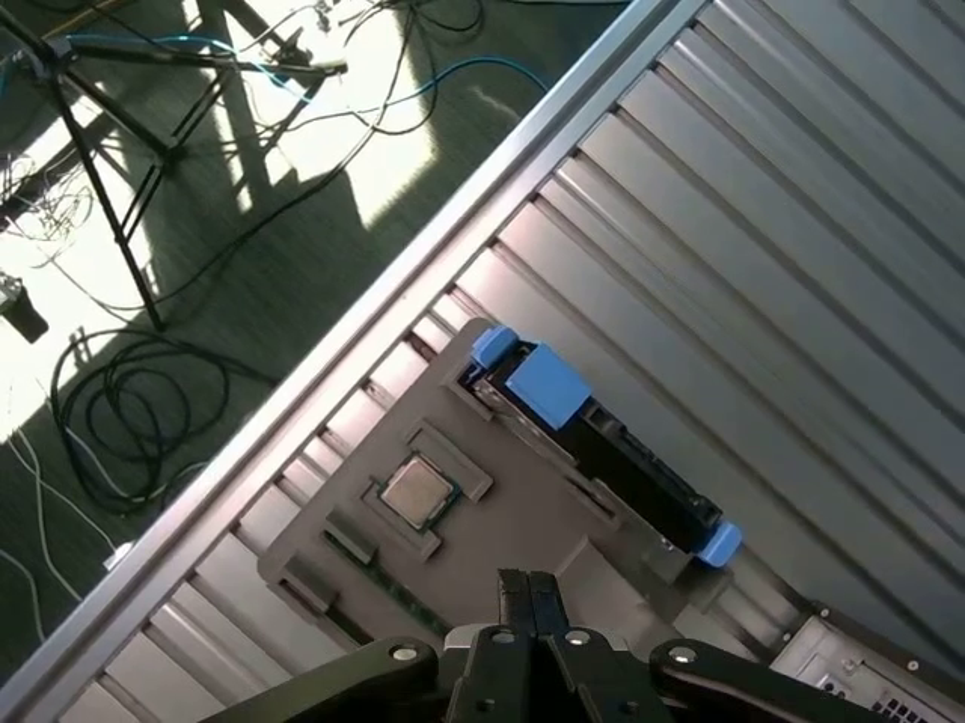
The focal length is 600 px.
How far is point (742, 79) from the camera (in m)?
0.391
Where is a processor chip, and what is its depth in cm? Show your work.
Pixel: (416, 493)
Edges: (395, 473), (439, 513)
Apparent size = √((439 - 395)² + (513 - 473)²) = 59 px
Real size ≈ 3.6 cm
Distance = focal length × real size / apparent size = 600 × 3.6 / 59 = 36.6 cm
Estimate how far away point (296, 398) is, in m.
0.369
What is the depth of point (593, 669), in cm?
9.9
